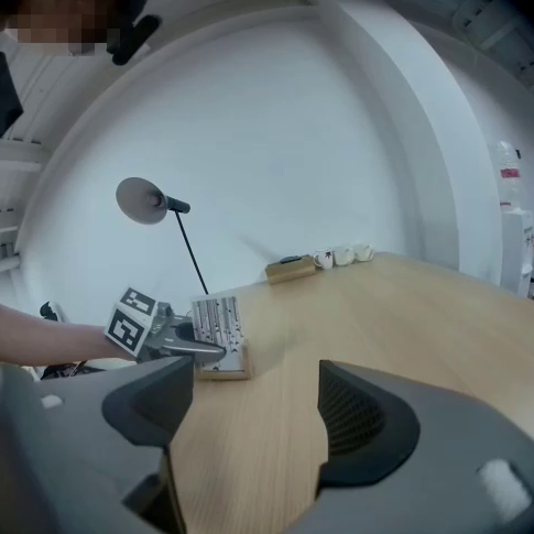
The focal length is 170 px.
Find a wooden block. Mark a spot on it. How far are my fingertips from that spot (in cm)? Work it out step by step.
Where the fingertips would meet: pixel (242, 358), depth ≈ 10.7 cm
Wooden block: pixel (279, 273), depth ≈ 77.3 cm
Forward = object depth − fingertip depth = 77.3 − 10.7 = 66.6 cm
Right of the fingertips ≈ 13.1 cm
Down from the fingertips ≈ -8.3 cm
Distance = √(forward² + right² + down²) = √(66.6² + 13.1² + (-8.3)²) = 68.4 cm
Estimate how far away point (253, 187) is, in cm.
78.7
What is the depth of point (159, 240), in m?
0.955
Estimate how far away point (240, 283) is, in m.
0.938
